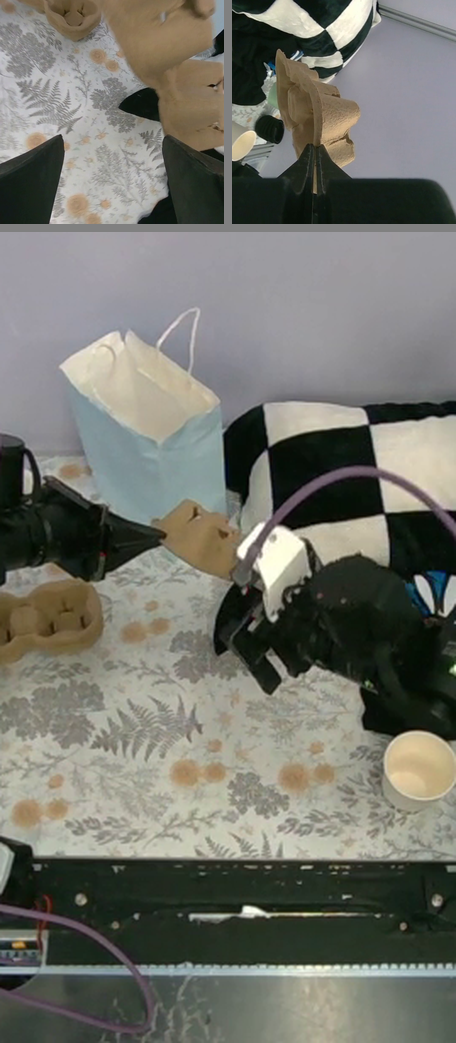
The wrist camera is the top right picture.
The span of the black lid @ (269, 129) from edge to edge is 111 mm.
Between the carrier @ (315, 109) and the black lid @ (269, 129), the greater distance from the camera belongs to the black lid.
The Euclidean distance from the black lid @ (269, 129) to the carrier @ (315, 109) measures 603 mm.
